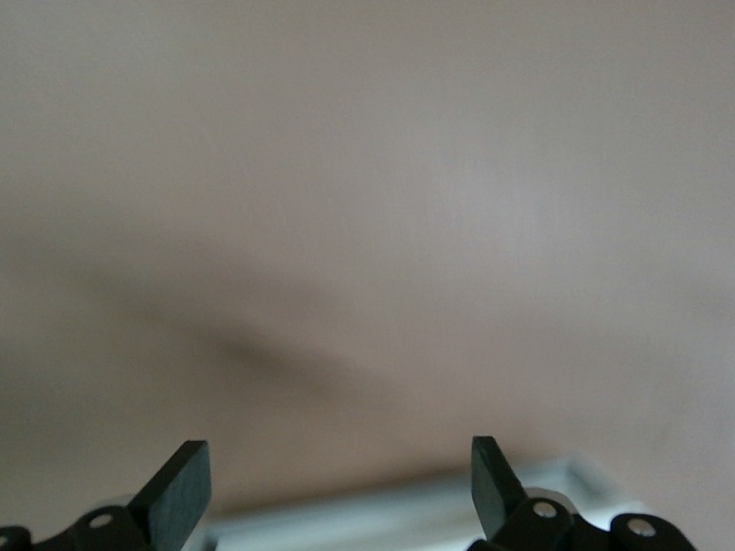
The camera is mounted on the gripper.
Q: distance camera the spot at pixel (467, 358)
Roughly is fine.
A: 32 cm
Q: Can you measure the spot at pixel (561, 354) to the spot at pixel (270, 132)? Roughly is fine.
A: 25 cm
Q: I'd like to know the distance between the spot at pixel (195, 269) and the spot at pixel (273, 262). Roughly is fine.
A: 5 cm
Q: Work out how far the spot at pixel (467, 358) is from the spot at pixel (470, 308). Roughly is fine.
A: 4 cm
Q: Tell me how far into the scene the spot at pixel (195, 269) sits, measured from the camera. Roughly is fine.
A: 29 cm
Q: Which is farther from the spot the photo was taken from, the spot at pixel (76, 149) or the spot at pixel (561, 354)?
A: the spot at pixel (561, 354)
